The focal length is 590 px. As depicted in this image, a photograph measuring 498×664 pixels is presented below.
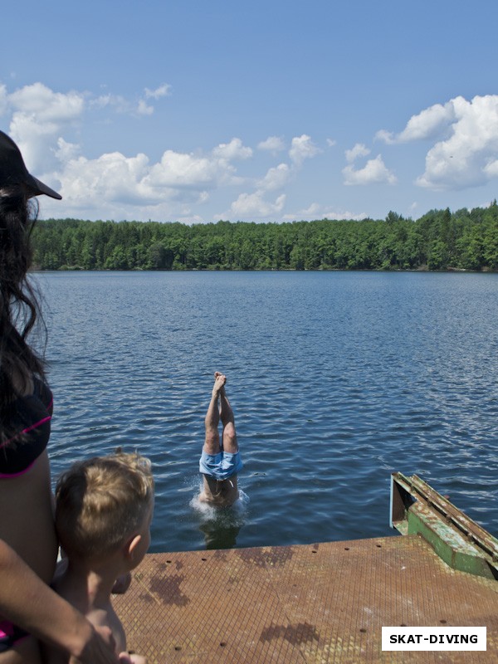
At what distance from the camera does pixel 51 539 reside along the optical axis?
202cm

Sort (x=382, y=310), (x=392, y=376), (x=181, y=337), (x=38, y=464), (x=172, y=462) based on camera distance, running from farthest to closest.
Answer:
1. (x=382, y=310)
2. (x=181, y=337)
3. (x=392, y=376)
4. (x=172, y=462)
5. (x=38, y=464)

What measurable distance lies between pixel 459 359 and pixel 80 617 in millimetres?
23534

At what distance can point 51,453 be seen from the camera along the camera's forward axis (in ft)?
39.4

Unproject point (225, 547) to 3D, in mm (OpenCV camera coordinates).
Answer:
(-325, 2961, 8062)

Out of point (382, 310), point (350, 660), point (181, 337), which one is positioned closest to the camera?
point (350, 660)

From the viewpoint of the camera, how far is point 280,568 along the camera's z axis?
5180mm

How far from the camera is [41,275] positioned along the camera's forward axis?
109 inches

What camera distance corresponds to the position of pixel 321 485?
34.2 feet

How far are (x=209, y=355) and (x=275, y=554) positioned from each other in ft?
62.5

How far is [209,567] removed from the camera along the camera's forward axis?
519 centimetres

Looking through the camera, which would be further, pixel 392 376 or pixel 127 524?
pixel 392 376

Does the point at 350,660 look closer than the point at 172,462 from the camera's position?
Yes

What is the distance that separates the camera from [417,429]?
14062 millimetres

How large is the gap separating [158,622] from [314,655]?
3.91 ft

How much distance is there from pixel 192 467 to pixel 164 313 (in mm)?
33021

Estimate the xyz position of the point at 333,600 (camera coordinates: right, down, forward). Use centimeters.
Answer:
(67, 214, 466)

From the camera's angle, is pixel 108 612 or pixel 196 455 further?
pixel 196 455

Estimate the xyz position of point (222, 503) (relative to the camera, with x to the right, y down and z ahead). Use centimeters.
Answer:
(-40, 264, 903)

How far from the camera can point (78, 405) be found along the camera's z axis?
52.5 feet

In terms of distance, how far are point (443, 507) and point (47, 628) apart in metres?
5.39

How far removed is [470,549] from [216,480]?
4.25 meters

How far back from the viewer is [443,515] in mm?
6191
